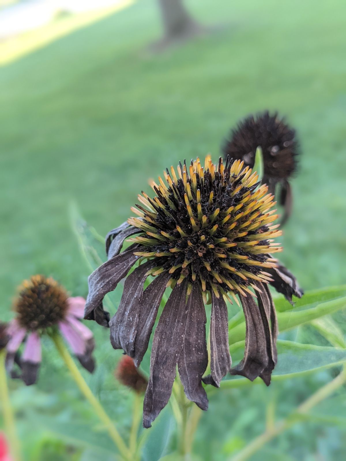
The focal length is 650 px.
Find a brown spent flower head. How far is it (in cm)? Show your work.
Pixel: (197, 268)
Edge pixels: (149, 427), (221, 159)
Size in pixels = √((221 − 149)² + (427 − 159)²) = 278 px
Physical size ≈ 6.6 cm
Distance from the camera = focal length × physical size ÷ size in pixels = 650 × 6.6 ÷ 278 = 15.4 cm
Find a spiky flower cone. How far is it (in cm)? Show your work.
Pixel: (208, 227)
Edge pixels: (132, 208), (280, 249)
Size in pixels = √((280 − 132)² + (249 − 208)²) = 154 px
Physical size ≈ 3.8 cm
Distance from the camera = focal length × physical size ÷ size in pixels = 650 × 3.8 ÷ 154 = 16.0 cm
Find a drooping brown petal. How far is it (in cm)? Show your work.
Pixel: (165, 355)
Edge pixels: (148, 427), (183, 281)
Size in pixels = √((183 − 148)² + (427 − 281)²) = 150 px
Physical size ≈ 3.4 cm
Distance from the camera = focal length × physical size ÷ size in pixels = 650 × 3.4 ÷ 150 = 14.7 cm
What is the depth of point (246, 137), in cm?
20.8
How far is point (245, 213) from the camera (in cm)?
16.0
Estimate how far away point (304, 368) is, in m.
0.144
